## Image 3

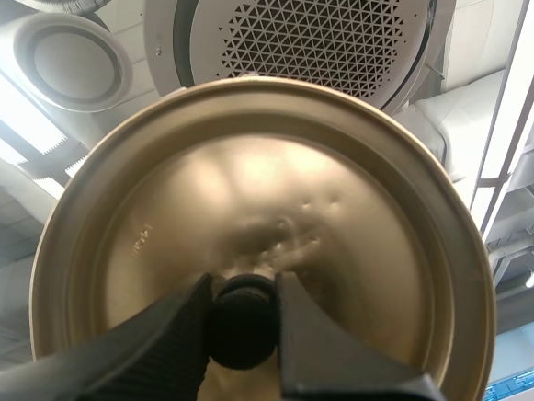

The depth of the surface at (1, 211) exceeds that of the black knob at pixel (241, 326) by 1.872 meters.
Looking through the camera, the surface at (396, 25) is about 0.883 meters away.
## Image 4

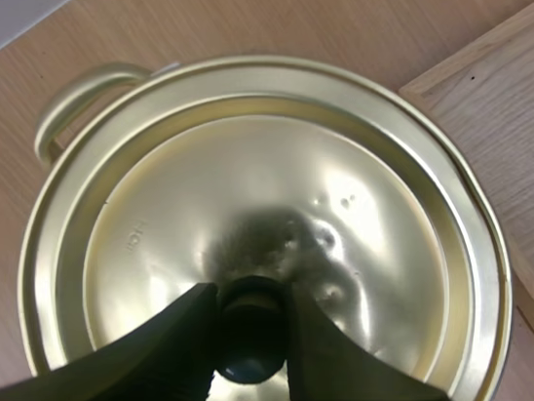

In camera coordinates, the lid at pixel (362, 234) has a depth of 0.127 meters.
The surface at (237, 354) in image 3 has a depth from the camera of 0.116 meters.
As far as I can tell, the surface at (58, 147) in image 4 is 0.130 meters from the camera.
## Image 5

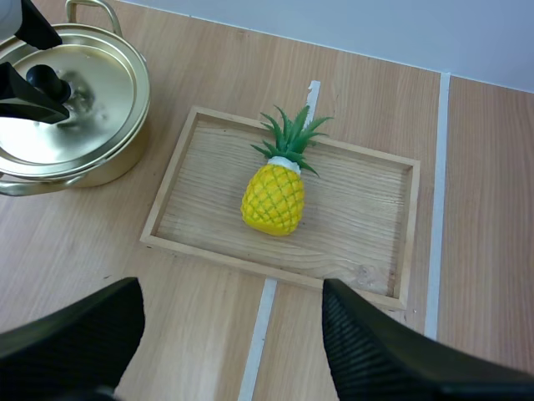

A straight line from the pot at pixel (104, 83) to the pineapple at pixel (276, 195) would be 0.196 meters long.
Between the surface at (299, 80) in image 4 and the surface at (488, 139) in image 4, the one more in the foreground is the surface at (299, 80) in image 4.
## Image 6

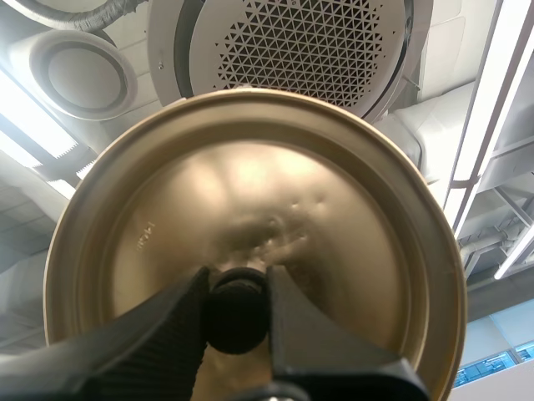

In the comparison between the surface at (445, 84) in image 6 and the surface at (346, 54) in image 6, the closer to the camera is the surface at (346, 54) in image 6.
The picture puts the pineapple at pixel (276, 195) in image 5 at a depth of 0.285 meters.
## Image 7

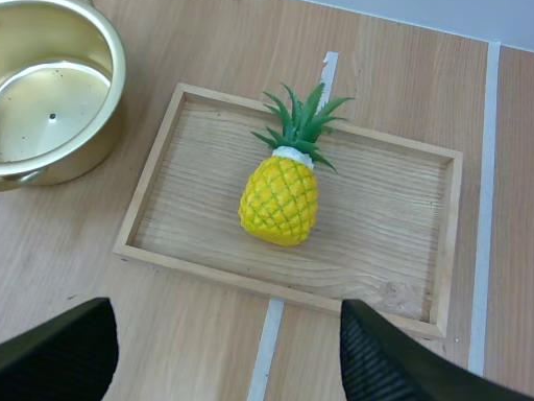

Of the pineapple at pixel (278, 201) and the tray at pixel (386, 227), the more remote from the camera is the tray.
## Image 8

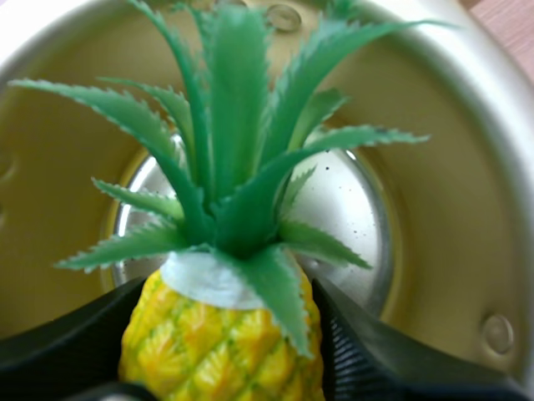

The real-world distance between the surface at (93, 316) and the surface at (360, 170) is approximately 0.105 meters.
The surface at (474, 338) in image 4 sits 0.121 meters from the camera.
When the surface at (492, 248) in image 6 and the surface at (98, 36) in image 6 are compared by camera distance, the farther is the surface at (492, 248) in image 6.
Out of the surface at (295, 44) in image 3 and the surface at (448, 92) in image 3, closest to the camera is the surface at (295, 44) in image 3.
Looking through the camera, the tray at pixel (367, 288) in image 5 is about 0.320 meters away.
